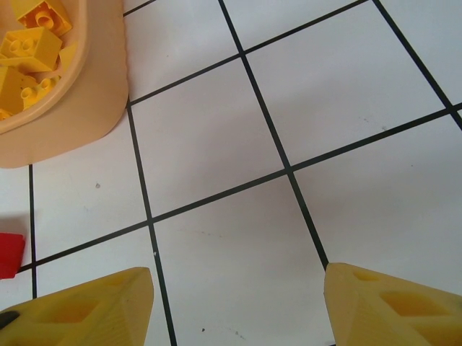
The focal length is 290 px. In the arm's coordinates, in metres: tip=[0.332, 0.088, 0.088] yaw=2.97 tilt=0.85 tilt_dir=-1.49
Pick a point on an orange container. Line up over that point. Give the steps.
Orange container: at (79, 122)
Where the gripper would land: (273, 280)
Offset right in the image ~ -0.121 m
Offset up in the image ~ 0.103 m
Image right, in the arm's axes = (cos(yaw), sin(yaw)) = (cos(2.97), sin(2.97)) = (-0.985, 0.171)
Image up, in the arm's axes = (-sin(yaw), cos(yaw)) = (-0.171, -0.985)
Move = offset right * image right + offset up * image up = -0.121 * (-0.985, 0.171) + 0.103 * (-0.171, -0.985) = (0.102, -0.122) m
New position = tip + move = (0.332, 0.088) + (0.102, -0.122) = (0.434, -0.034) m
Distance to move = sqrt(0.102**2 + (-0.122)**2) = 0.159 m
Lined up before the move (within 0.02 m)? 0.159 >= 0.02, so no
